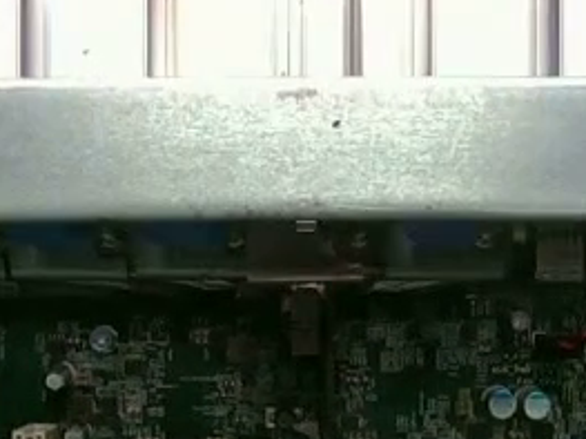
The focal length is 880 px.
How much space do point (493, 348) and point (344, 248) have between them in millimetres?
122

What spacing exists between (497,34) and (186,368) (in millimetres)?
141

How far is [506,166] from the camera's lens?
0.104m

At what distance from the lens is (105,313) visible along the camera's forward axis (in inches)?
9.99

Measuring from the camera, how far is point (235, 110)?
0.105 m

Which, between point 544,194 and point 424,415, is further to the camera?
point 424,415

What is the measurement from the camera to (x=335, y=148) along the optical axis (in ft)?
0.344

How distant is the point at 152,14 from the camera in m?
0.288

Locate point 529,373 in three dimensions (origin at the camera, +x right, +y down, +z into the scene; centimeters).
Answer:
(6.8, 4.5, 25.0)

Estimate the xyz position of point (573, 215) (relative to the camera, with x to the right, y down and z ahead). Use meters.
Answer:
(0.033, 0.000, 0.104)

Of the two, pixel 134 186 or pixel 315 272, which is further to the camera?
pixel 315 272

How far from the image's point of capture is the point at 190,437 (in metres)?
0.249

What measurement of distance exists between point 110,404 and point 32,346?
2.8 centimetres

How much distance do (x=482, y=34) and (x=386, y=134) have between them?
189 mm

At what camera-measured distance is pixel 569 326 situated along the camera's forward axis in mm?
250

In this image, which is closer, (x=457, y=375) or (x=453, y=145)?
(x=453, y=145)

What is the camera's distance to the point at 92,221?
106 mm

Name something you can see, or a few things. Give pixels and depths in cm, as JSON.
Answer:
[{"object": "case wall", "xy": [141, 148], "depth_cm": 10.5}]
